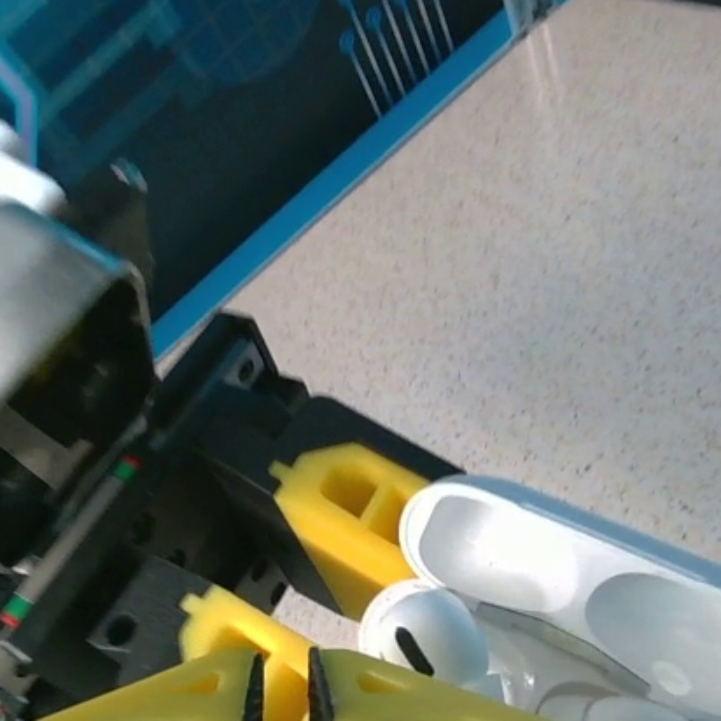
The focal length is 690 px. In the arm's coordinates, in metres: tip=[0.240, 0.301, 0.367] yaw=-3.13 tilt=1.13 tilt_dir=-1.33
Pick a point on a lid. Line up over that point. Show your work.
Lid: pixel (718, 651)
Where the gripper would land: below the image
Error right in the image ~ 0.054 m
Error up in the image ~ 0.003 m
Image right, in the arm's axes = (cos(yaw), sin(yaw)) = (cos(-3.13), sin(-3.13)) = (-1.000, -0.012)
Image up, in the arm's axes = (-sin(yaw), cos(yaw)) = (0.012, -1.000)
Move = error right * image right + error up * image up = 0.054 * (-1.000, -0.012) + 0.003 * (0.012, -1.000) = (-0.054, -0.004) m
Goal = tip + move = (0.240, 0.301) + (-0.054, -0.004) = (0.186, 0.297) m
Distance to move = sqrt((-0.054)**2 + (-0.004)**2) = 0.054 m
Lined up before moving (within 0.02 m)? 0.054 >= 0.02, so no
